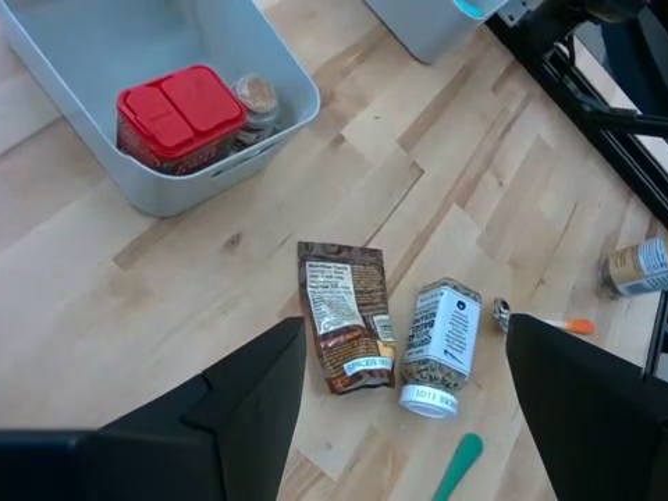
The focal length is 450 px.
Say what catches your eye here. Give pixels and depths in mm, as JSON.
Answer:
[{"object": "black frame rail", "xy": [615, 132], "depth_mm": 615}]

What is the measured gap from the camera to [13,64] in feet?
1.06

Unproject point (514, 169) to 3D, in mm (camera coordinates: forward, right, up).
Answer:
(524, 216, 98)

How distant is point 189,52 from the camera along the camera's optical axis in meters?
0.38

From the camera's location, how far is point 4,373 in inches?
10.53

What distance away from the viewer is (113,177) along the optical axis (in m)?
0.31

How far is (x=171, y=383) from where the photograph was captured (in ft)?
0.98

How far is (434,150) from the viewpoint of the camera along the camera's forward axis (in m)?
0.47

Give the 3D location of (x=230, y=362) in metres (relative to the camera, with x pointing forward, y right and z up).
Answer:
(0.082, -0.018, -0.020)

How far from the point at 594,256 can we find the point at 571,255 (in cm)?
4.7

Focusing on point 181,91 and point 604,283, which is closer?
point 181,91

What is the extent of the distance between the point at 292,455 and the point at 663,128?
601mm

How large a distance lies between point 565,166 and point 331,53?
0.34m

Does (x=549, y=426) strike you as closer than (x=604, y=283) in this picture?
Yes

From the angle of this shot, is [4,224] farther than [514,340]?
Yes

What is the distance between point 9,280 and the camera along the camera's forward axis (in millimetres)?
283

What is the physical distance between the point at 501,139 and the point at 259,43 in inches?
12.62

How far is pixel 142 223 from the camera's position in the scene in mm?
326
